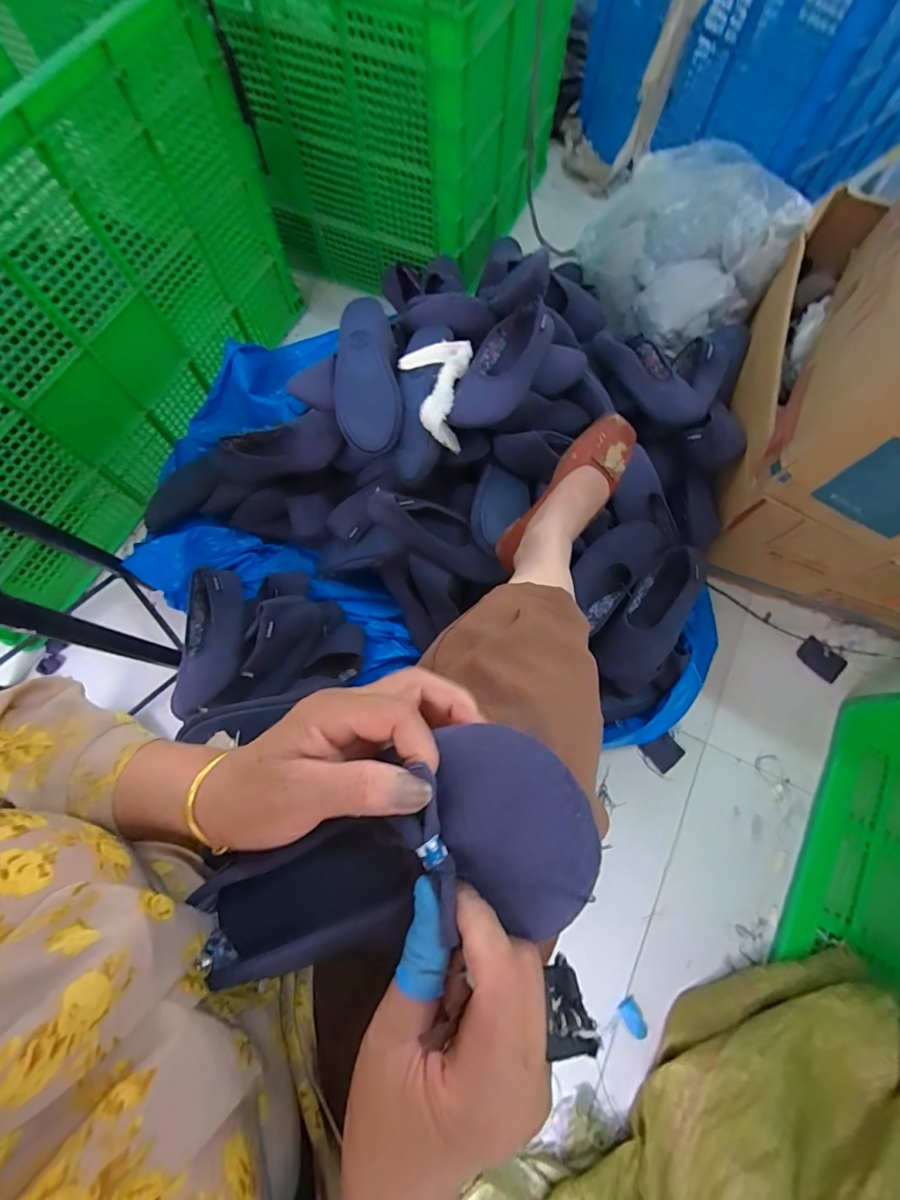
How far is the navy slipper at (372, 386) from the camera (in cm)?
67.1
